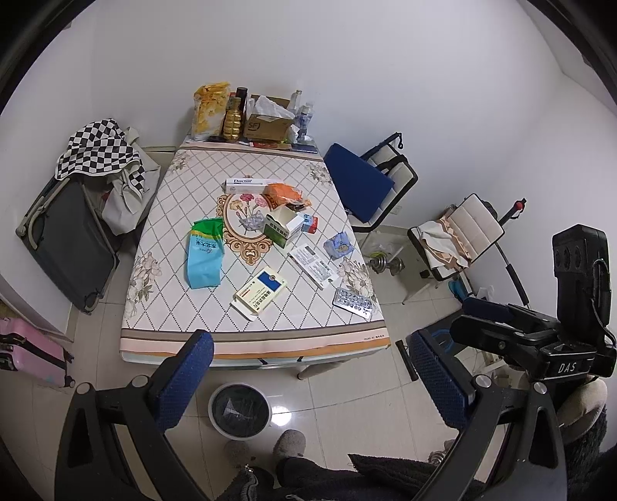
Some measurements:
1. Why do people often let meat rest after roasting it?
Resting helps the meat keep its juices when it is cut.
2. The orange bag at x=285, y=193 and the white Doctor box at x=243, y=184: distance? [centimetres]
The vector from the orange bag at x=285, y=193 to the white Doctor box at x=243, y=184 has a length of 15.6 cm.
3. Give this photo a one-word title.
Tabletop
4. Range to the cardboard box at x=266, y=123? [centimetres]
The image puts the cardboard box at x=266, y=123 at a depth of 93.3 cm.
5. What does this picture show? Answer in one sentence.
A wide-angle view from above a gripper shows a table with a patterned cloth holding small boxes, packets and bottles, with chairs, a pink suitcase and a bin around it on a tiled floor.
